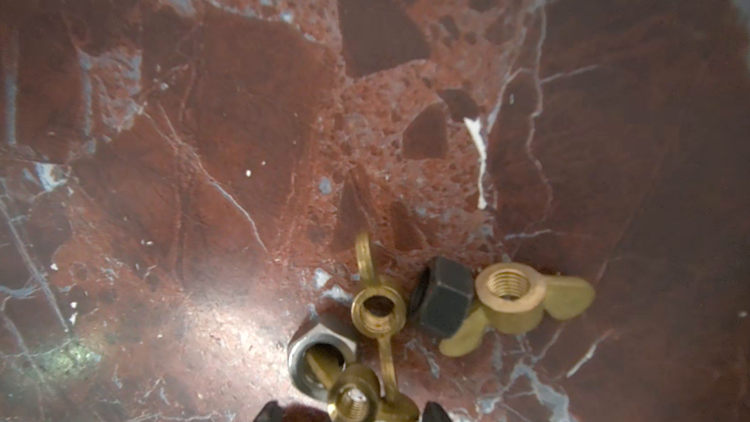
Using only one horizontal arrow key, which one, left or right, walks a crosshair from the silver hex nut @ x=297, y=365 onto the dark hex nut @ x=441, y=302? right
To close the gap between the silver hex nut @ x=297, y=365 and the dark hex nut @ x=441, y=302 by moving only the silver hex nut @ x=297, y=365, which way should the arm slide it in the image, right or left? right
